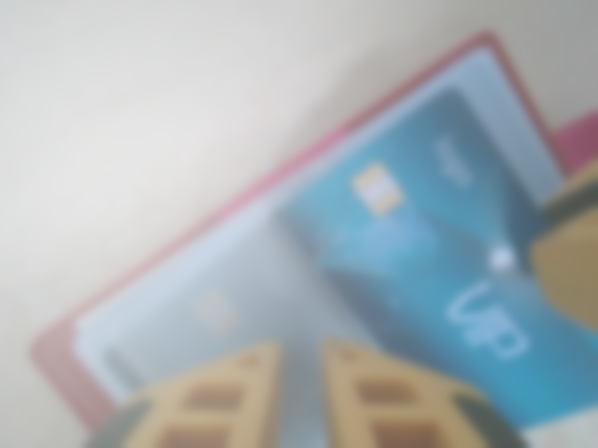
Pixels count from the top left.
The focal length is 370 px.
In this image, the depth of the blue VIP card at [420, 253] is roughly 9 cm.
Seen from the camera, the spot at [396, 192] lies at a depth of 9 cm.
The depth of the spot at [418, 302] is 9 cm.
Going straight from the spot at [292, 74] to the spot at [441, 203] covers 6 cm.
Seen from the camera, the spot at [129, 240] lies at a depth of 10 cm.
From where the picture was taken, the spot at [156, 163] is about 10 cm away.
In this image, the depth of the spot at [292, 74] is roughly 11 cm.
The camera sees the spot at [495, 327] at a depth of 9 cm.
